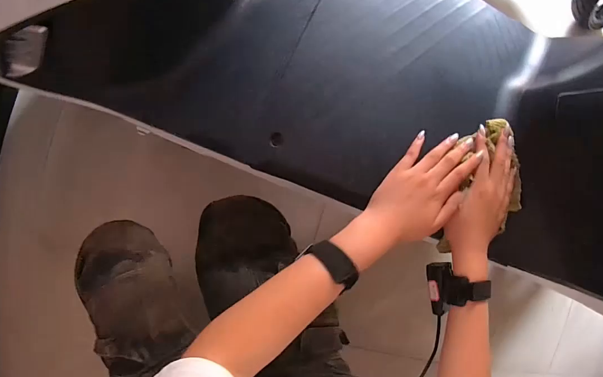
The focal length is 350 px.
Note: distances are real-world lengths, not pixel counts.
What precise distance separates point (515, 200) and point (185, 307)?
1.496 ft

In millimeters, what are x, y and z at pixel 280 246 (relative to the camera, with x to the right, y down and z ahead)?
(-31, 85, 499)

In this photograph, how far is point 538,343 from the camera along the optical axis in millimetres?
739

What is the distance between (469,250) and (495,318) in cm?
52.9

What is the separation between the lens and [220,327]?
0.32 meters

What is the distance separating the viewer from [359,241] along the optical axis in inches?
14.45

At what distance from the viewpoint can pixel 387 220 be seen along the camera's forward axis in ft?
1.21

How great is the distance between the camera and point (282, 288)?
0.34m

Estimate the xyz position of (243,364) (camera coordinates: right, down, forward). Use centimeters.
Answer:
(-6.0, 16.9, 30.0)

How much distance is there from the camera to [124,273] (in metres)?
0.34

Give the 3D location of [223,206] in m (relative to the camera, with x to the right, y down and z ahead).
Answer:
(-0.120, 0.027, 0.524)

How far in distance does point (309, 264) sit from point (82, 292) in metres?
0.29

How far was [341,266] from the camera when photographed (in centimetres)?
34.9

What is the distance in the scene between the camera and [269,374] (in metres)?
0.41

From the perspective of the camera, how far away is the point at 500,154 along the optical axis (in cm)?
37.8

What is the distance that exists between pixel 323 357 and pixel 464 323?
0.21 meters
